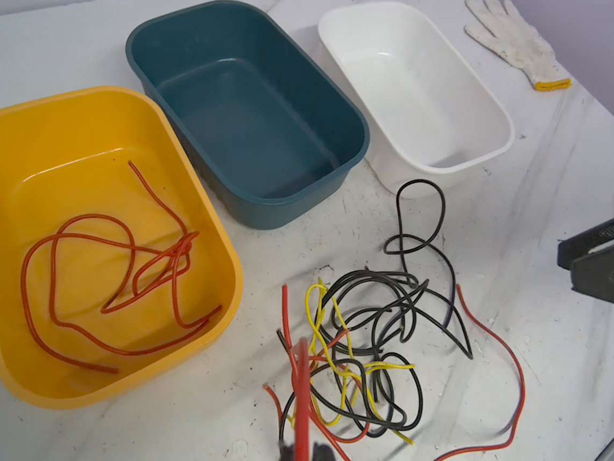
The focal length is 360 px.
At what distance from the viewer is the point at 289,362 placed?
311 mm

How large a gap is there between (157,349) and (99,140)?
8.04 inches

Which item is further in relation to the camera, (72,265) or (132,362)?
(72,265)

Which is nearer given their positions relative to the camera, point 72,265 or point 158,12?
point 72,265

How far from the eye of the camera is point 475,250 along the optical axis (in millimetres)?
407

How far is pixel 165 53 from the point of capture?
0.41 m

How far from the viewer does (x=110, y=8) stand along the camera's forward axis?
0.49 meters

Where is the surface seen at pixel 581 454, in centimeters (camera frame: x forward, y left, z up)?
(31.6, -25.2, -19.2)

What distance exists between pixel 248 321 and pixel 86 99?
9.19 inches

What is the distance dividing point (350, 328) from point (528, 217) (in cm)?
27.3

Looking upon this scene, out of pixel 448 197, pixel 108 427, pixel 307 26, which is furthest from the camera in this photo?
pixel 307 26

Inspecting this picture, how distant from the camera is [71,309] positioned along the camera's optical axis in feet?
0.98

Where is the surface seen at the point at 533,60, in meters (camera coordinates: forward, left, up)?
(0.599, -0.360, 0.250)

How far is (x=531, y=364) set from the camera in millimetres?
351

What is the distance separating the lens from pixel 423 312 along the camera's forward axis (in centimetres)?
35.5

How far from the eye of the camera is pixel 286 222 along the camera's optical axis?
0.36 meters

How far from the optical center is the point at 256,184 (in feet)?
1.29

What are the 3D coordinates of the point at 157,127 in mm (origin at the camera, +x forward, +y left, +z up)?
(342, 136, 87)

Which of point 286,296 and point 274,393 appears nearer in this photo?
point 274,393

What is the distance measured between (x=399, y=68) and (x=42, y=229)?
0.47m

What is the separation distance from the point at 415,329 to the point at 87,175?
13.74 inches

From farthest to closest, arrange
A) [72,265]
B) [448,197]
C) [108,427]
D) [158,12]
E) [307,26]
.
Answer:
1. [307,26]
2. [158,12]
3. [448,197]
4. [72,265]
5. [108,427]

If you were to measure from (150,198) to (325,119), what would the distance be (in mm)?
203
